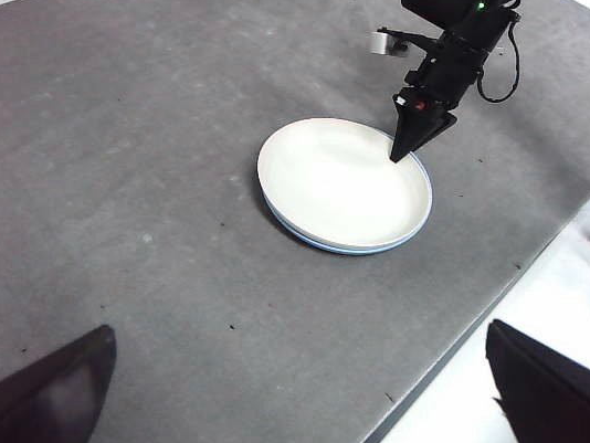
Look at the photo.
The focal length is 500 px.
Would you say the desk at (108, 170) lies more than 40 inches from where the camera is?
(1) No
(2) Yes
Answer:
1
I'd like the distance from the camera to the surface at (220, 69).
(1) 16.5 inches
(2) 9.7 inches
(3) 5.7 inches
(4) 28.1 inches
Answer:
4
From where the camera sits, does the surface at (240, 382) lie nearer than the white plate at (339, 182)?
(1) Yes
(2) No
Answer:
1
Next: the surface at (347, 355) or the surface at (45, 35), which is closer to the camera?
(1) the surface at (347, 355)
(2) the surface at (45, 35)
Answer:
1
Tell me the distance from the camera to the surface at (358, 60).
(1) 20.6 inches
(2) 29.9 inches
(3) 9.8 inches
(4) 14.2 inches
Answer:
2
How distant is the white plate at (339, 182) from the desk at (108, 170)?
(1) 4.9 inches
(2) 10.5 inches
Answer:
2
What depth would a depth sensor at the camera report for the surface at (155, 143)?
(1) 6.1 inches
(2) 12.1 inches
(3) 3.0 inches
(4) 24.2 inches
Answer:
4
